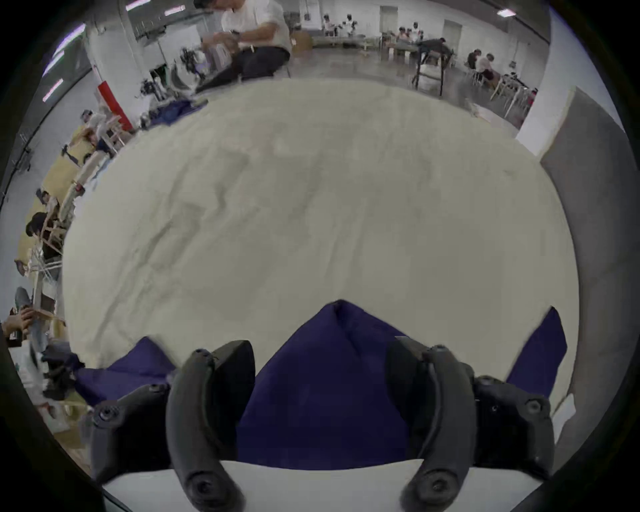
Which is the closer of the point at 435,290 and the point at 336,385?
the point at 336,385

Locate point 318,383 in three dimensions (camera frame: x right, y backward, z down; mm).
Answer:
(-2, -138, 107)

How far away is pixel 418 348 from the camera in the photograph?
8.0 centimetres

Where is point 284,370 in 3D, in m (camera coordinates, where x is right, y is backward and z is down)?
(-0.031, -0.144, 0.099)

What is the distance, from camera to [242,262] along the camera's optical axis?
19.1 cm

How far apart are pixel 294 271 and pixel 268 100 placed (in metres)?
0.49

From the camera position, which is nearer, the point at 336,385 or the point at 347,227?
the point at 336,385

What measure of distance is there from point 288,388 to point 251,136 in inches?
15.38

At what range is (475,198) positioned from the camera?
0.21 metres

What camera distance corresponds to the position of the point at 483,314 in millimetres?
148

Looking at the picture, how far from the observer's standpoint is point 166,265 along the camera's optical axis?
0.20 m

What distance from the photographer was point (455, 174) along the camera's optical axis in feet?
0.75

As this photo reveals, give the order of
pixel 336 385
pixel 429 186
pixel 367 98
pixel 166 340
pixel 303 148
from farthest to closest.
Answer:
pixel 367 98 > pixel 303 148 > pixel 429 186 > pixel 166 340 > pixel 336 385

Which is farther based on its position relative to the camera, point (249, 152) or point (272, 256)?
point (249, 152)

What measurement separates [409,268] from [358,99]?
1.405ft

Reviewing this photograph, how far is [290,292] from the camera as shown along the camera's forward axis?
175mm

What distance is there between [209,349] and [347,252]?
0.17 meters

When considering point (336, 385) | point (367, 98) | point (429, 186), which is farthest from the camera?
point (367, 98)

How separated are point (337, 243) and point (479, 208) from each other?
217 millimetres

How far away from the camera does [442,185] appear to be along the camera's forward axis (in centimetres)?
22.0

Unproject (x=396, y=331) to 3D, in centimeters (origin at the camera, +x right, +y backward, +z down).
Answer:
(7.0, -15.6, 6.8)

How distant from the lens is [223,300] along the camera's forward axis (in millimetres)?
175

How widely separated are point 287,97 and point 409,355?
57.3 cm
